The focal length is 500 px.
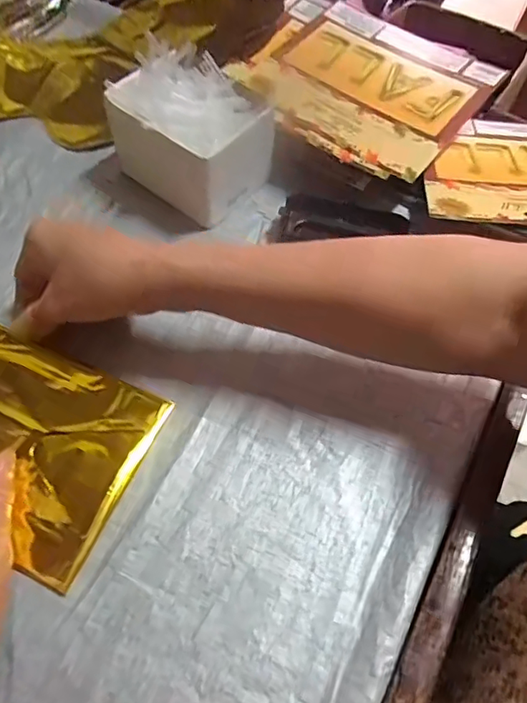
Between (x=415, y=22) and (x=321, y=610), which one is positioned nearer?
(x=321, y=610)

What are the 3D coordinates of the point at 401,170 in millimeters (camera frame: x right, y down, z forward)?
(115, -151, 416)

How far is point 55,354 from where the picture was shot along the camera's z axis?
14.77 inches

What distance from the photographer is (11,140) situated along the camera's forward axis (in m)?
0.49

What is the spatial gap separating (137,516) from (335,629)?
14.2cm

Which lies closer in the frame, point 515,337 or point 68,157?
point 515,337

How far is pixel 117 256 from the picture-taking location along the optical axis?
302 millimetres

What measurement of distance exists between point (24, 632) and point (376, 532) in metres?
0.22

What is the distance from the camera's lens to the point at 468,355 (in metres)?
0.29

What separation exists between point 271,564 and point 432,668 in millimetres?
105

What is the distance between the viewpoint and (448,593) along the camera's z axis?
0.30 metres

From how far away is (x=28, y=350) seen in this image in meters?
0.37

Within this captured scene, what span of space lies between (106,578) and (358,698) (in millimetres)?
162

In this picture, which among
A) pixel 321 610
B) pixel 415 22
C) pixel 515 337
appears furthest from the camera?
pixel 415 22

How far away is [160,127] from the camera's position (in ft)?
1.27

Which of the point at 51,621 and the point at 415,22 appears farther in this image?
the point at 415,22

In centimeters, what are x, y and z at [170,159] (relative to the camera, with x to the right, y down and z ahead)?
(-7.9, -16.4, 42.6)

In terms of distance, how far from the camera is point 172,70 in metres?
0.42

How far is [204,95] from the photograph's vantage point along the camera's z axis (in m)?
0.41

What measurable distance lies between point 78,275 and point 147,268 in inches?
1.84

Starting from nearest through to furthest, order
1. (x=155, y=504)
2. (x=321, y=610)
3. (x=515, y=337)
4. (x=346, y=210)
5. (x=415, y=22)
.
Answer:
1. (x=515, y=337)
2. (x=321, y=610)
3. (x=155, y=504)
4. (x=346, y=210)
5. (x=415, y=22)

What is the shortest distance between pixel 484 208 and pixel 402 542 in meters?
0.30

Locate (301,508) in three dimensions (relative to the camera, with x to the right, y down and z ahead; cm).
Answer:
(2.5, 10.5, 33.4)
